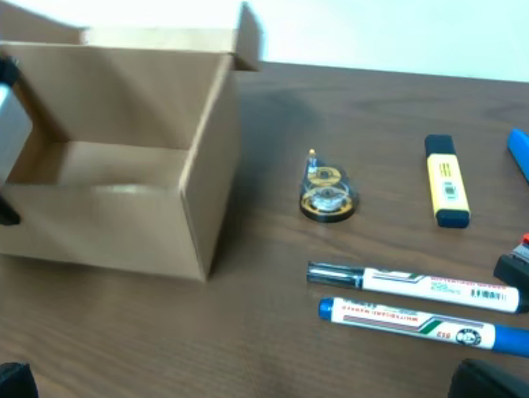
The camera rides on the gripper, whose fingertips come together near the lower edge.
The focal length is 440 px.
**teleop check: sideways distance from claw to the cardboard at x=107, y=216? Round it. Write numbers in words.**
eight centimetres left

**State the lateral offset of the yellow highlighter with respect to the gripper tips. Round it. Write numbers in words.**
seventeen centimetres right

**Along the gripper's pointing direction, how far is the fingertip plane from the yellow highlighter? Round it. Write numbers in words.**
twenty-eight centimetres

